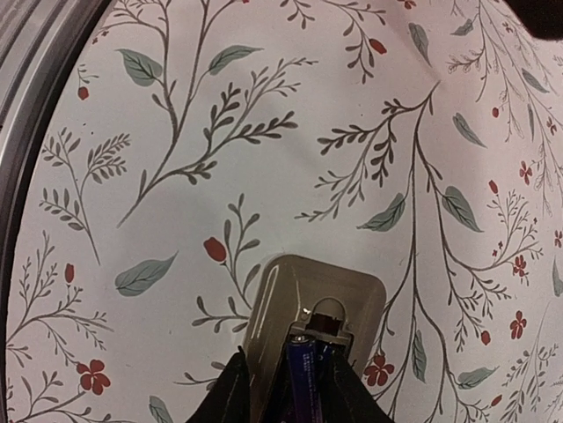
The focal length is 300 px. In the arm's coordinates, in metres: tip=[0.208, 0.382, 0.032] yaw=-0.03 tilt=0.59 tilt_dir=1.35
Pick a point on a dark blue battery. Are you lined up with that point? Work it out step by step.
Dark blue battery: pixel (300, 348)
Going straight down, the gripper lands at: (286, 363)
Error right in the picture ≈ 0.003 m
Error up in the picture ≈ 0.008 m
Picture right, in the arm's axes = (cos(yaw), sin(yaw)) = (cos(-0.03), sin(-0.03)) = (1.000, -0.030)
Picture up, in the arm's axes = (-sin(yaw), cos(yaw)) = (0.030, 1.000)
Move = error right · picture right + error up · picture up = 0.003 · (1.000, -0.030) + 0.008 · (0.030, 1.000) = (0.003, 0.008) m
Target = tip + move = (0.208, 0.382) + (0.003, 0.008) = (0.211, 0.390) m
Distance to move = √(0.003² + 0.008²) = 0.009 m
Lined up (within 0.02 m)? 0.009 < 0.02, so yes
